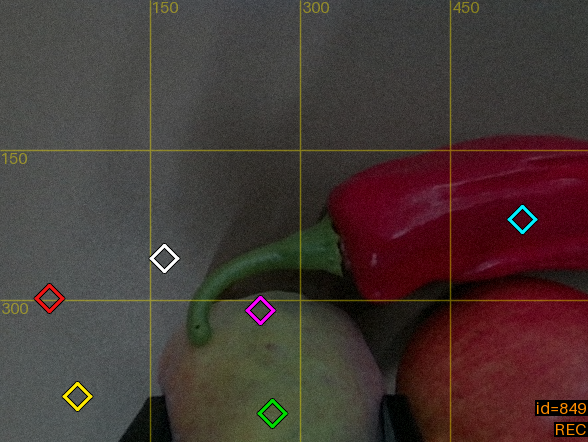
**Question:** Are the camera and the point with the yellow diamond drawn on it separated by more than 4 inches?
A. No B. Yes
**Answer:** B

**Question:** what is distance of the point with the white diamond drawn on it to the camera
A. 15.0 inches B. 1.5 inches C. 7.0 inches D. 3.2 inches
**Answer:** C

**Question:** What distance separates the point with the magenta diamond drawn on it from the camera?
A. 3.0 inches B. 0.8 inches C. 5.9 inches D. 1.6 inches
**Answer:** C

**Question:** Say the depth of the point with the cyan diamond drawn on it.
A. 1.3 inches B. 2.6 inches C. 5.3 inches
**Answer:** C

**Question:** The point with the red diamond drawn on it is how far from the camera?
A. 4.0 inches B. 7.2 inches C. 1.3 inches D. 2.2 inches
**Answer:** B

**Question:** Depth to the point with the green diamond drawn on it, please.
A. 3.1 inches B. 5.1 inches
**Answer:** B

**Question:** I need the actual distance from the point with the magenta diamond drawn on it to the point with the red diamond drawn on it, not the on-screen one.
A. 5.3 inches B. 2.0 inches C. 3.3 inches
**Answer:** C

